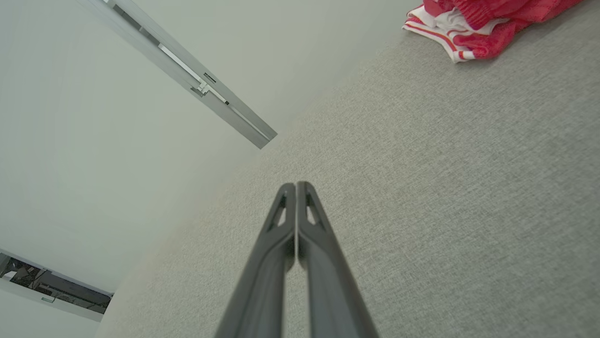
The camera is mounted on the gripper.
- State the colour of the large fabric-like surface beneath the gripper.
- grey
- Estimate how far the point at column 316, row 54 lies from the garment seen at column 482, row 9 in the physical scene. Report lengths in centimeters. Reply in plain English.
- The estimated distance from the point at column 316, row 54 to the garment seen at column 482, row 9 is 51.9 cm.
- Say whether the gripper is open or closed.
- closed
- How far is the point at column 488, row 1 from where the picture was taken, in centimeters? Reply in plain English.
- Measured from the camera, the point at column 488, row 1 is 20.8 cm away.
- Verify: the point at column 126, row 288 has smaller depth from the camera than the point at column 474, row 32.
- no
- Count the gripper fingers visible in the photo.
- two
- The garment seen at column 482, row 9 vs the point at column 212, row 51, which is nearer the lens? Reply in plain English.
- For the garment seen at column 482, row 9 versus the point at column 212, row 51, closer to the camera is the garment seen at column 482, row 9.
